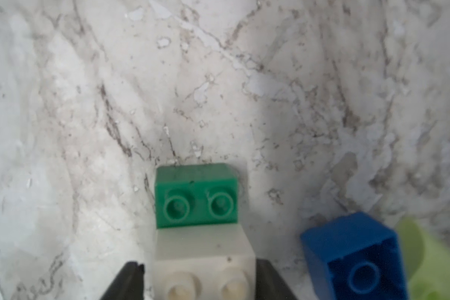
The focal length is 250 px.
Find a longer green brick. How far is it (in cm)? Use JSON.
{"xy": [197, 191], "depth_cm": 9.5}
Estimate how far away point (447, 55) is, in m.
0.115
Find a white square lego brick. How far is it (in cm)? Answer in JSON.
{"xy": [204, 268], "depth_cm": 7.9}
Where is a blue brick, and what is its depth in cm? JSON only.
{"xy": [352, 255], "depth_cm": 10.5}
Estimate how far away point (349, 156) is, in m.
0.119
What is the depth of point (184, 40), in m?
0.106
